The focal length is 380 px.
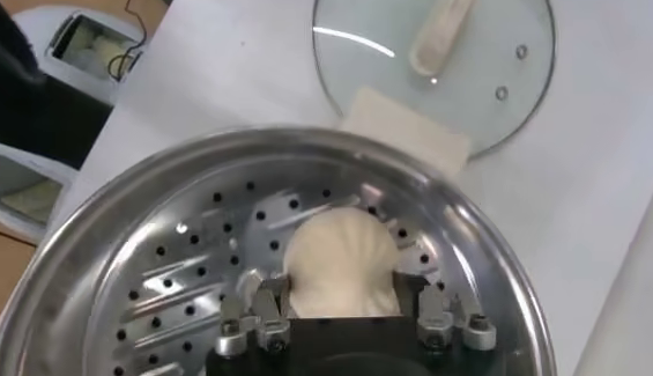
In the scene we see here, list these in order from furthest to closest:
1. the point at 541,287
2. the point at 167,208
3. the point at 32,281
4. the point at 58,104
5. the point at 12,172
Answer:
the point at 12,172 → the point at 58,104 → the point at 541,287 → the point at 167,208 → the point at 32,281

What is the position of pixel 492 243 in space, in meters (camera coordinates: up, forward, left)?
(-0.030, 0.203, -0.090)

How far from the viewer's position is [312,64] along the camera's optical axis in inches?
16.88

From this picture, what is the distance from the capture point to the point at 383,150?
21.2cm

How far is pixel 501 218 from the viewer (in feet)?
1.364

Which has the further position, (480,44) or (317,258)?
(480,44)

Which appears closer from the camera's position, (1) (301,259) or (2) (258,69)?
(1) (301,259)

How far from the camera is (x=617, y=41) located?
0.441m

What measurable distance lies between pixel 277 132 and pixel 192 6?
313 mm

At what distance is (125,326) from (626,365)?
0.506 metres

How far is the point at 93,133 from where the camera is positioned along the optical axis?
2.859 feet

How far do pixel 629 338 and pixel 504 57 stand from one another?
34.5 cm

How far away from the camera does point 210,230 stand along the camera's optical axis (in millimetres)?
269

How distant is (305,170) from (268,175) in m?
0.026

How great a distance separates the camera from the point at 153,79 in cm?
42.8

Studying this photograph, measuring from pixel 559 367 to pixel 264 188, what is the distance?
38.4 cm

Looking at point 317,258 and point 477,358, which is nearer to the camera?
point 477,358

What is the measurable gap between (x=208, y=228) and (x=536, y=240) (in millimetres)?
349

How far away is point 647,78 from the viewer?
438mm

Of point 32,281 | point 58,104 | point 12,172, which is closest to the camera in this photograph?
point 32,281

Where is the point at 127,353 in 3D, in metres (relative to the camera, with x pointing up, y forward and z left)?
(-0.113, 0.260, 0.136)

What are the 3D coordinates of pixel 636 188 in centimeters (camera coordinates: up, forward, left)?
(0.0, 42.4, -35.3)

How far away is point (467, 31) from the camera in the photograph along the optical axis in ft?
1.422
